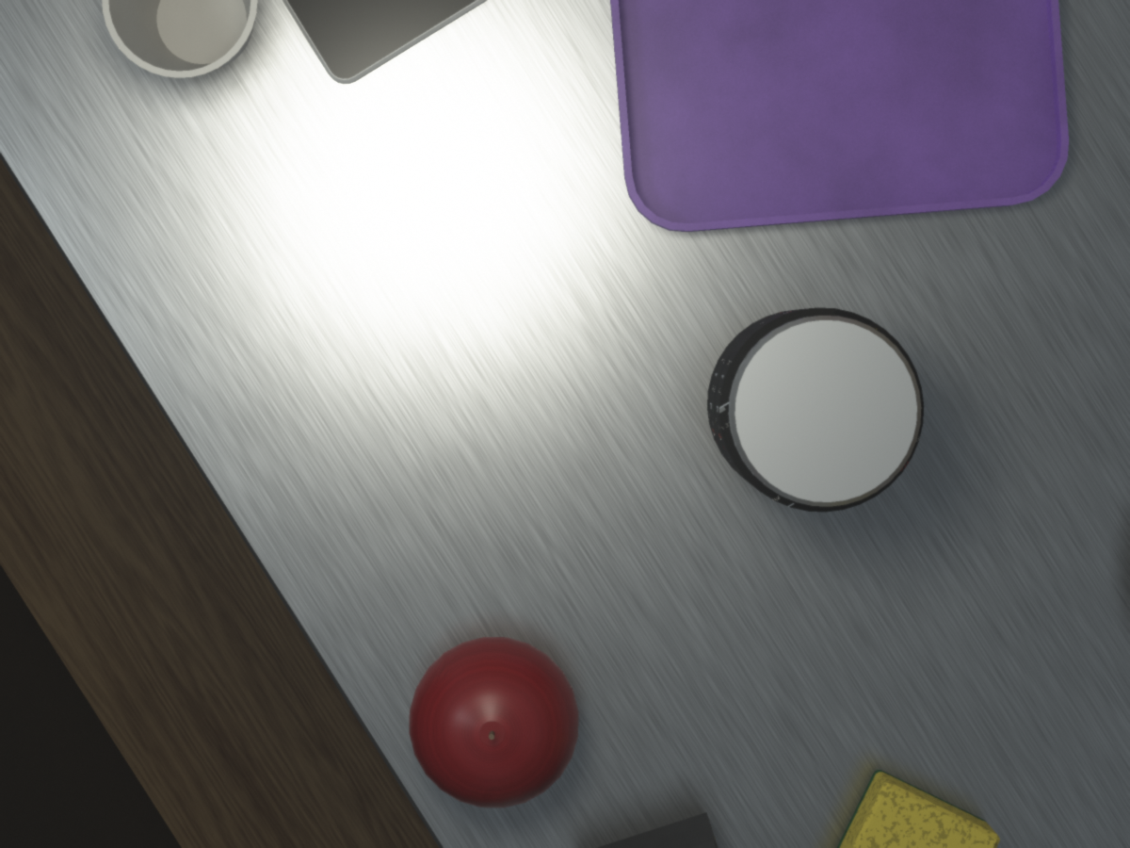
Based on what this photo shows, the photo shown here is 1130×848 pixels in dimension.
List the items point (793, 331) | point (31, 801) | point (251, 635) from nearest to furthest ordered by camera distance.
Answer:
point (793, 331) < point (31, 801) < point (251, 635)

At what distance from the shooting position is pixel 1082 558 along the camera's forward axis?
51.85 inches

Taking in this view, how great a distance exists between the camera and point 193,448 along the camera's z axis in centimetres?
131.5

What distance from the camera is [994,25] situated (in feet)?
4.28

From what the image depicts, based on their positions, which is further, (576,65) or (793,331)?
(576,65)

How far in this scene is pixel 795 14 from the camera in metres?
1.30

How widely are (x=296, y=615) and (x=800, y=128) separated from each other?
0.33m

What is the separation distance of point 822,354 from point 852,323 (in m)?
0.02

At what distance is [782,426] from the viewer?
1186mm

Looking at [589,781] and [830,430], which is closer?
[830,430]

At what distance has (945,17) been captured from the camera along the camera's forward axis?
4.282 ft

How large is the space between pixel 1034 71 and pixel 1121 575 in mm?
243

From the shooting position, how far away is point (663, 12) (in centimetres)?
130.5

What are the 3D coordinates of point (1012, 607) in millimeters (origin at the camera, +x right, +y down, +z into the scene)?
(213, 87, 1318)

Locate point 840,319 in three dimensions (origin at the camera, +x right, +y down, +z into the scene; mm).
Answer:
(118, -45, 1185)

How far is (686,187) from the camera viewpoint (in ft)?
4.29

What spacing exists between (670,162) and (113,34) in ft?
0.88
